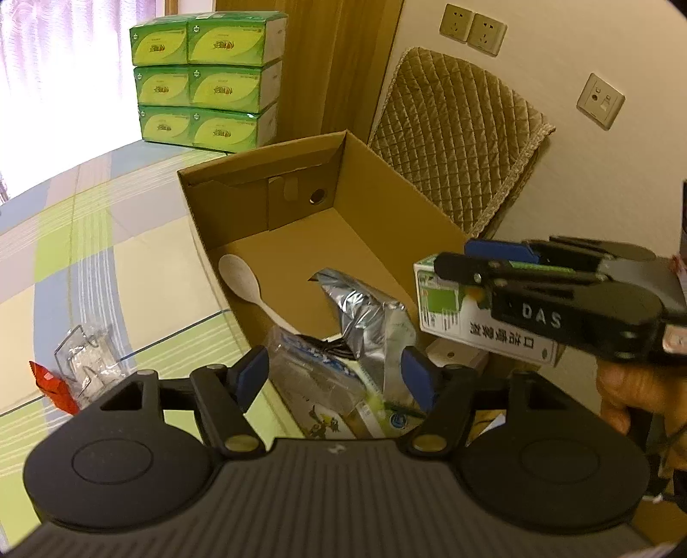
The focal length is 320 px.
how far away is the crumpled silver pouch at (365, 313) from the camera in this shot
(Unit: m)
0.271 m

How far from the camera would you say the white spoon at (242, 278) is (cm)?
35.6 cm

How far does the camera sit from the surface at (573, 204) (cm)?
54.4 cm

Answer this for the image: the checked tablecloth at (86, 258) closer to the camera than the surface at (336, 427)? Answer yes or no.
no

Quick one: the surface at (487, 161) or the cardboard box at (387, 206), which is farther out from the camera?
the surface at (487, 161)

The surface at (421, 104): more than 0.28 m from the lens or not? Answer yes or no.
yes

